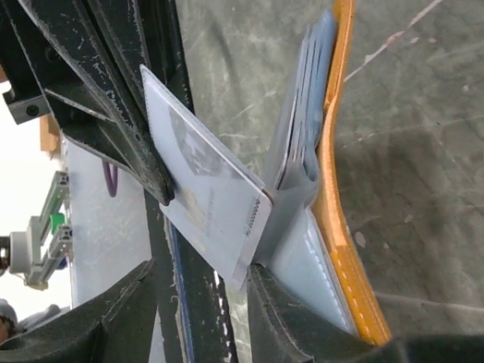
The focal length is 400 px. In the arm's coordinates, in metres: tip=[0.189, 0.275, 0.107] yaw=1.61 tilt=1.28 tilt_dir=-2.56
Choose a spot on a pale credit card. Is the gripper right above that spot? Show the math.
Pale credit card: pixel (218, 211)
Going straight down, the gripper lands at: (226, 269)
Error right in the image ≈ 0.017 m
Error up in the image ≈ 0.020 m
Image right, in the arm's axes = (cos(yaw), sin(yaw)) = (cos(1.61), sin(1.61)) = (-0.039, 0.999)
Image up, in the arm's axes = (-sin(yaw), cos(yaw)) = (-0.999, -0.039)
Move = error right × image right + error up × image up = 0.017 × (-0.039, 0.999) + 0.020 × (-0.999, -0.039) = (-0.021, 0.016) m
New position = tip + move = (0.189, 0.275) + (-0.021, 0.016) = (0.168, 0.291) m
Distance to move = √((-0.021)² + 0.016²) = 0.026 m
Lined up (within 0.02 m)? 0.026 ≥ 0.02, so no
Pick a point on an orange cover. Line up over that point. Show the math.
Orange cover: pixel (327, 208)
Going straight down, the gripper lands at: (226, 269)
Error right in the image ≈ 0.052 m
Error up in the image ≈ 0.019 m
Image right, in the arm's axes = (cos(yaw), sin(yaw)) = (cos(1.61), sin(1.61)) = (-0.039, 0.999)
Image up, in the arm's axes = (-sin(yaw), cos(yaw)) = (-0.999, -0.039)
Move = error right × image right + error up × image up = 0.052 × (-0.039, 0.999) + 0.019 × (-0.999, -0.039) = (-0.021, 0.051) m
New position = tip + move = (0.189, 0.275) + (-0.021, 0.051) = (0.168, 0.326) m
Distance to move = √((-0.021)² + 0.051²) = 0.055 m
Lined up already (within 0.02 m)? 0.055 ≥ 0.02, so no
